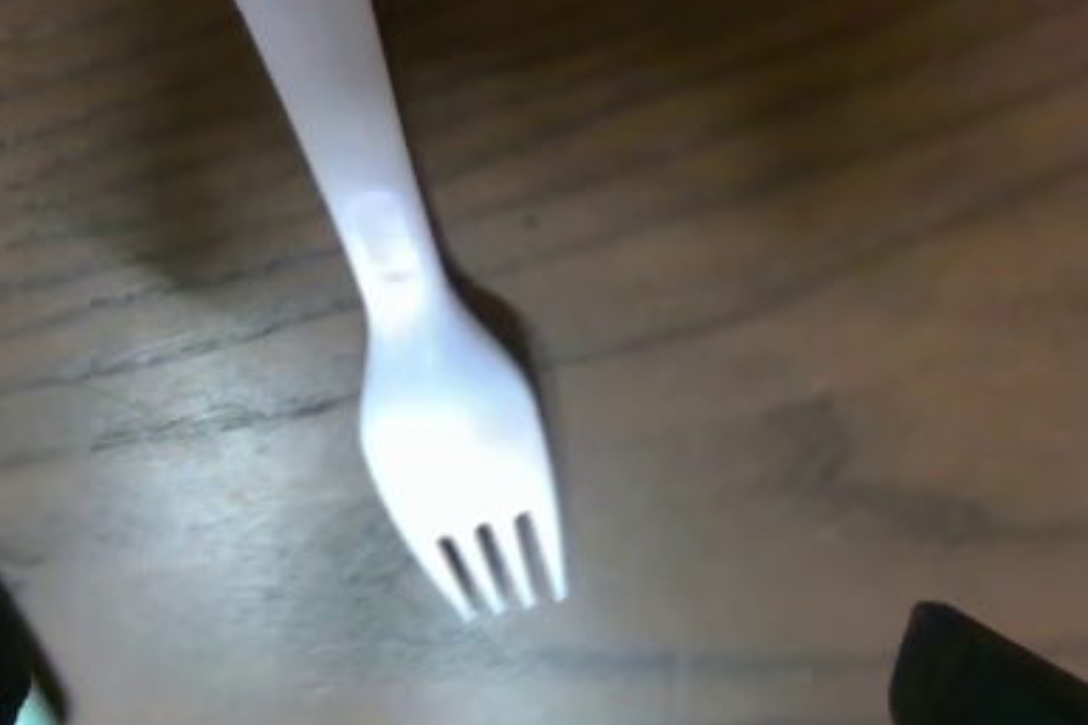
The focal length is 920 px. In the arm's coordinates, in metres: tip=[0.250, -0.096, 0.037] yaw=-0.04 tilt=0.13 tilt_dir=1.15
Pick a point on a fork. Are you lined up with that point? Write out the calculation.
Fork: pixel (455, 433)
Going straight down, the gripper lands at: (429, 482)
Offset right in the image ≈ 0.004 m
Offset up in the image ≈ 0.008 m
Image right, in the arm's axes = (cos(yaw), sin(yaw)) = (cos(-0.04), sin(-0.04)) = (0.999, -0.040)
Image up, in the arm's axes = (-sin(yaw), cos(yaw)) = (0.040, 0.999)
Move = offset right · image right + offset up · image up = 0.004 · (0.999, -0.040) + 0.008 · (0.040, 0.999) = (0.004, 0.008) m
Target = tip + move = (0.250, -0.096) + (0.004, 0.008) = (0.254, -0.088) m
Distance to move = √(0.004² + 0.008²) = 0.009 m
Lined up (within 0.02 m)? 0.009 < 0.02, so yes
